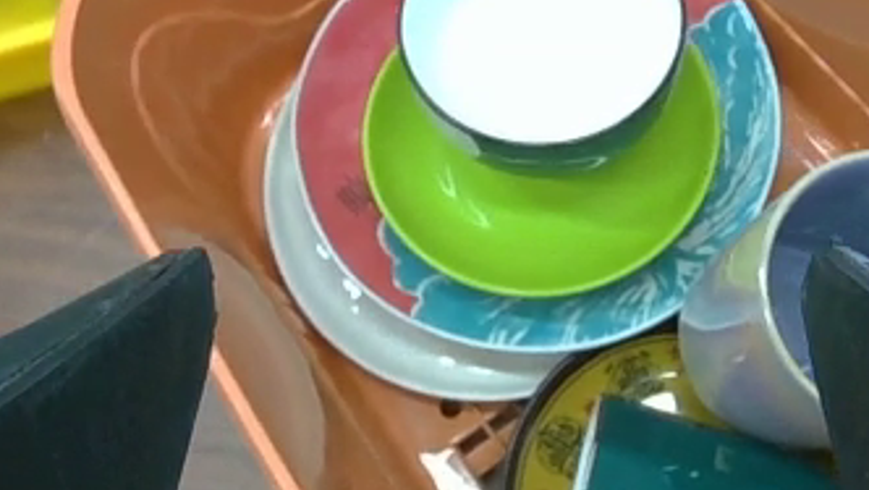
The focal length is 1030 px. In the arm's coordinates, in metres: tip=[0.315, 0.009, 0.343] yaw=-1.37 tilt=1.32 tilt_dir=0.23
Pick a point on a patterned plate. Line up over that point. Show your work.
Patterned plate: pixel (352, 48)
Spot straight below the gripper: (589, 471)
Error right in the image ≈ -0.105 m
Error up in the image ≈ 0.192 m
Image right, in the arm's axes = (cos(yaw), sin(yaw)) = (cos(-1.37), sin(-1.37)) = (0.199, -0.980)
Image up, in the arm's axes = (-sin(yaw), cos(yaw)) = (0.980, 0.199)
Move = error right × image right + error up × image up = -0.105 × (0.199, -0.980) + 0.192 × (0.980, 0.199) = (0.167, 0.141) m
Goal = tip + move = (0.315, 0.009) + (0.167, 0.141) = (0.482, 0.150) m
Distance to move = √(0.167² + 0.141²) = 0.219 m
Lined up to begin with (within 0.02 m)? 0.219 ≥ 0.02, so no
